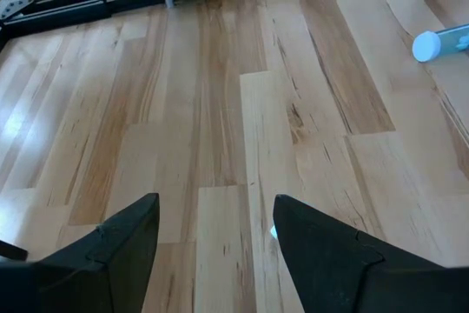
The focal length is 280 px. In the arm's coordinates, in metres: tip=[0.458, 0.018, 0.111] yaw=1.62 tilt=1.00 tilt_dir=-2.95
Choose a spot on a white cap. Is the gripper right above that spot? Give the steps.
White cap: pixel (426, 44)
Where the gripper would land: (249, 280)
Gap right in the picture ~ 0.195 m
Gap up in the picture ~ 0.197 m
Picture right, in the arm's axes = (cos(yaw), sin(yaw)) = (cos(1.62), sin(1.62)) = (-0.049, 0.999)
Picture up, in the arm's axes = (-sin(yaw), cos(yaw)) = (-0.999, -0.049)
Move = gap right * picture right + gap up * picture up = 0.195 * (-0.049, 0.999) + 0.197 * (-0.999, -0.049) = (-0.206, 0.185) m
New position = tip + move = (0.458, 0.018) + (-0.206, 0.185) = (0.252, 0.203) m
Length of the move = sqrt((-0.206)**2 + 0.185**2) = 0.277 m
Lined up (within 0.02 m)? 0.277 >= 0.02, so no
